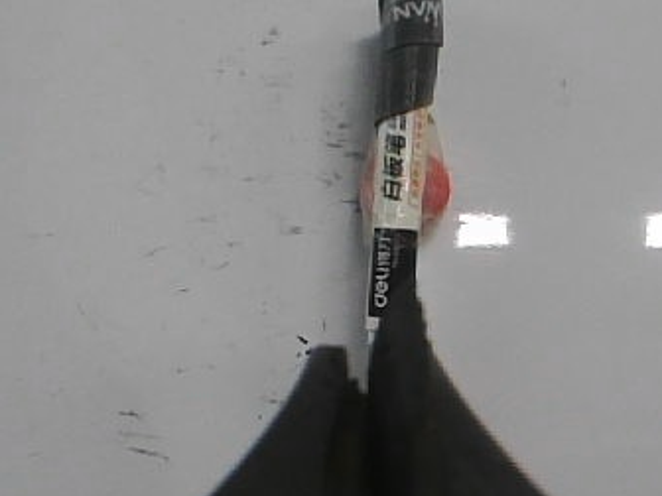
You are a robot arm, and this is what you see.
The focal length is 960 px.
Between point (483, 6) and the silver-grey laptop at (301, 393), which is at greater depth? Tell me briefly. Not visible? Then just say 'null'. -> null
Point to a marker. Not visible? Then just say 'null'. -> (406, 158)
What depth does the camera see point (552, 69) at? No need to be exact. Tell me briefly. -> I'd say 13 inches.
